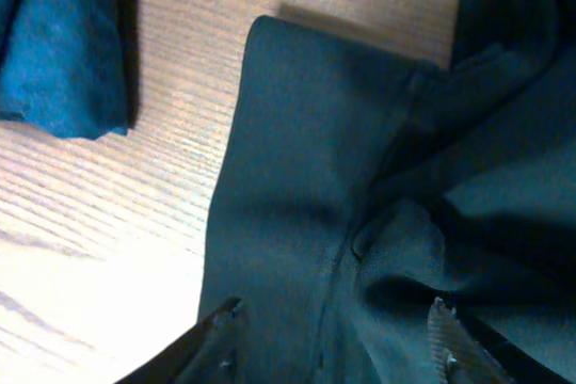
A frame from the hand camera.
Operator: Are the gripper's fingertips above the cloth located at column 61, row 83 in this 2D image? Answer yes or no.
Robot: no
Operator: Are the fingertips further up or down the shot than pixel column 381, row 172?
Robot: down
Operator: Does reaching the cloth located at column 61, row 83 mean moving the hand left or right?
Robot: left
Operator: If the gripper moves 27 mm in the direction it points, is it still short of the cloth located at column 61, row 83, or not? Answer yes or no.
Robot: yes
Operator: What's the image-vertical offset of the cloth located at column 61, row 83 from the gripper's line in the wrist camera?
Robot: up: 52 mm
